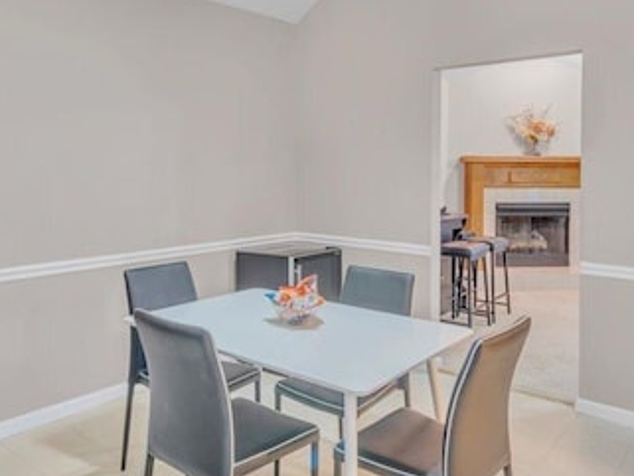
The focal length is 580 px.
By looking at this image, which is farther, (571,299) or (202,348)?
(571,299)

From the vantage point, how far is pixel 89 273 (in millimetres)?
3340

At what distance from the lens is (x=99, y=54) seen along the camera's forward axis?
3.23 metres

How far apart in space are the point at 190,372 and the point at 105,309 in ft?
5.92

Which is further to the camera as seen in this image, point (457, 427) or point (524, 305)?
point (524, 305)

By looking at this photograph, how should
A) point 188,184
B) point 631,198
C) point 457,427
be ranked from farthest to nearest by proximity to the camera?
point 188,184, point 631,198, point 457,427

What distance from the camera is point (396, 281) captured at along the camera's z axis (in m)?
2.79

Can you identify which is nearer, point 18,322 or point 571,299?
point 18,322

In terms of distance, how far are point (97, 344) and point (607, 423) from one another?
2.84 meters

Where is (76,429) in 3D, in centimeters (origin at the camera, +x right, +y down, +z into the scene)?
(-125, 98, 315)

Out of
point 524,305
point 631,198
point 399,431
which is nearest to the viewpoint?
point 399,431

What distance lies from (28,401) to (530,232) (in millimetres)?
5827

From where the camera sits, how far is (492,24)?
3362mm

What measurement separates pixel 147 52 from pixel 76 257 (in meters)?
1.29

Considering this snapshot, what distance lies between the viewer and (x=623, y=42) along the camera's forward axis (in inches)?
115

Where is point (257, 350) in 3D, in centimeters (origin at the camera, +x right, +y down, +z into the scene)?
(-20, 38, 204)

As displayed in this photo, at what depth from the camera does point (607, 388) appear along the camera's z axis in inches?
126

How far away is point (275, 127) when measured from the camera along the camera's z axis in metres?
4.34

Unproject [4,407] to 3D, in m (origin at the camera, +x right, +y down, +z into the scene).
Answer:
(-1.57, 0.84, 3.04)

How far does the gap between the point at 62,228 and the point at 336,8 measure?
95.2 inches

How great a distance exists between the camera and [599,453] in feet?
9.44

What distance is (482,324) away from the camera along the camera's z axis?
5088mm

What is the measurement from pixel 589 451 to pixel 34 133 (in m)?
3.21
